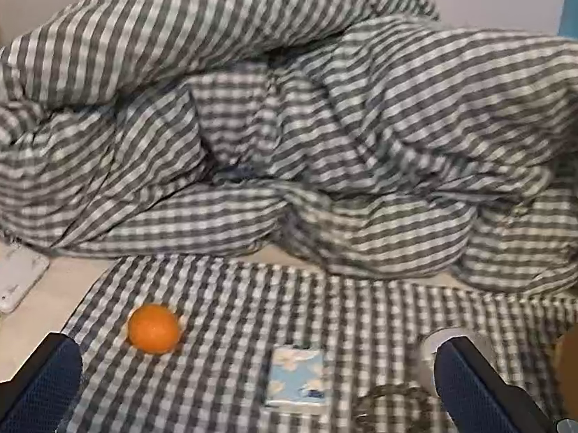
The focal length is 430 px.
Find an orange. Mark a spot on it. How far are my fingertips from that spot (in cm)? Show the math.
Where the fingertips would meet: pixel (256, 328), depth ~ 13.1 cm
Orange: pixel (154, 328), depth ~ 42.1 cm
Forward = object depth - fingertip depth = 42.1 - 13.1 = 29.0 cm
Right of the fingertips ~ -10.4 cm
Down from the fingertips ~ 8.0 cm
Straight-line distance = sqrt(forward**2 + right**2 + down**2) = sqrt(29.0**2 + (-10.4)**2 + 8.0**2) = 31.8 cm
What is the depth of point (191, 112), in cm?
49.7
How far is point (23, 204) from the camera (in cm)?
43.2
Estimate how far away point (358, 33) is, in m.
0.512
